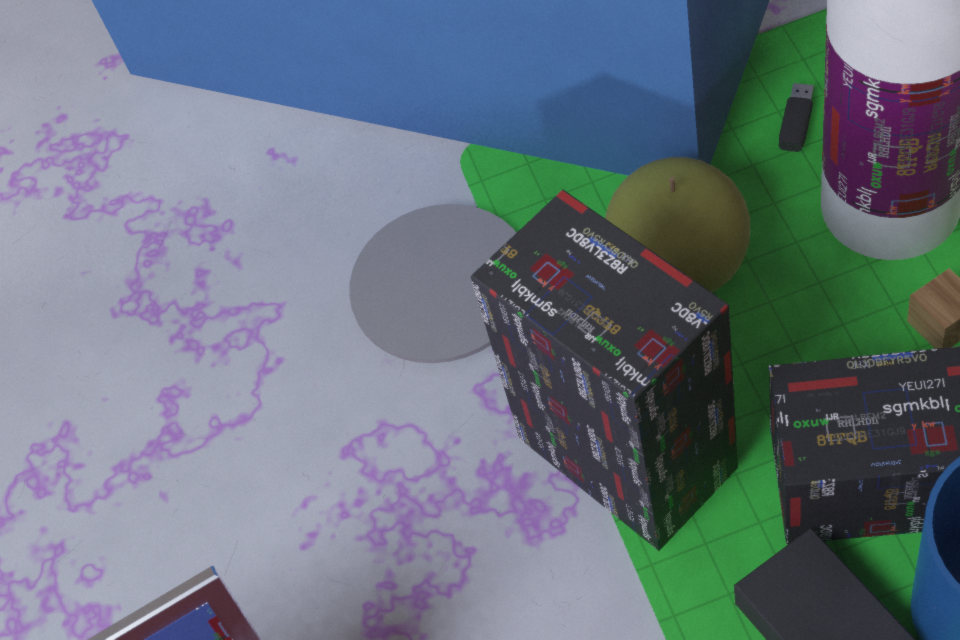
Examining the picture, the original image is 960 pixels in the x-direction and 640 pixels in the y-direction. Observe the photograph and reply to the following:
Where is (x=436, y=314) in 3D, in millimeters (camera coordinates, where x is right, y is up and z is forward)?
(-24, 3, 911)

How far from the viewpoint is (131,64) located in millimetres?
1038

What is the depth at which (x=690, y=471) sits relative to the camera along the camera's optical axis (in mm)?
787

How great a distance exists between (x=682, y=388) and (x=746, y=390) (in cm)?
15.1

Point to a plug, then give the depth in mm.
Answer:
(796, 118), 935 mm

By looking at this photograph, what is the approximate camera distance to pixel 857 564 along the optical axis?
0.801 m

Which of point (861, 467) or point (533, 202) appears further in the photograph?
point (533, 202)

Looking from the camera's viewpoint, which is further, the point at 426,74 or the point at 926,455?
the point at 426,74

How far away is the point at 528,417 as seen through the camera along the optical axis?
32.42 inches

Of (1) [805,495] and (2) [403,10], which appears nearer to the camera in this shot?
(1) [805,495]

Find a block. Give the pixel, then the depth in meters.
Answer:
[937,310], 0.837 meters

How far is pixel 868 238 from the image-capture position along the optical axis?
87.7cm

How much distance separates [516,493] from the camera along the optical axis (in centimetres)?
85.3

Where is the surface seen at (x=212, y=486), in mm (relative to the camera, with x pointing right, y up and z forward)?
(-145, -90, 884)

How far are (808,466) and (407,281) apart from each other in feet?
0.893

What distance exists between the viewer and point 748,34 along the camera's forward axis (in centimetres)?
95.9

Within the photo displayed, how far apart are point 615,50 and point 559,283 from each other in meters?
0.183

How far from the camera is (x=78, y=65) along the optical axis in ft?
3.492

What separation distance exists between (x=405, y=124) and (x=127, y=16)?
0.182 meters
